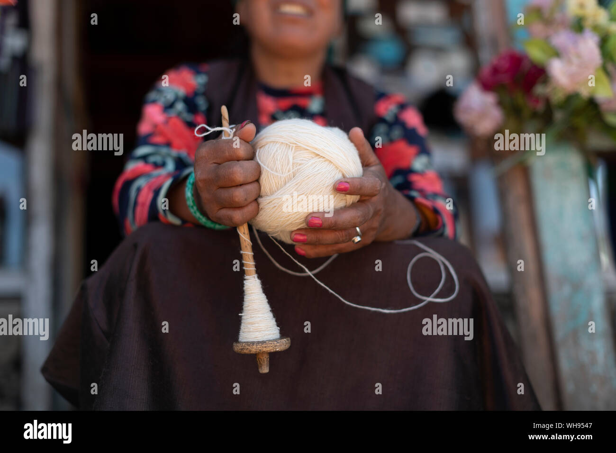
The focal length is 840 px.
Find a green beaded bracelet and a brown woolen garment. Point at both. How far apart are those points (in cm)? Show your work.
Green beaded bracelet: pixel (196, 209), depth ≈ 84.5 cm
Brown woolen garment: pixel (312, 359), depth ≈ 85.6 cm
Gap in the image plane ≈ 19.2 cm
Depth gap = 85.6 − 84.5 = 1.1 cm
Total distance = √(gap in the image plane² + depth gap²) = √(19.2² + 1.1²) = 19.2 cm
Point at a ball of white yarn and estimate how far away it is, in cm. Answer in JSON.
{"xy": [301, 173], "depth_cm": 80.9}
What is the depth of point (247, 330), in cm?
80.2
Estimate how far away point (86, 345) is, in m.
0.88
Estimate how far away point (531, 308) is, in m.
1.20
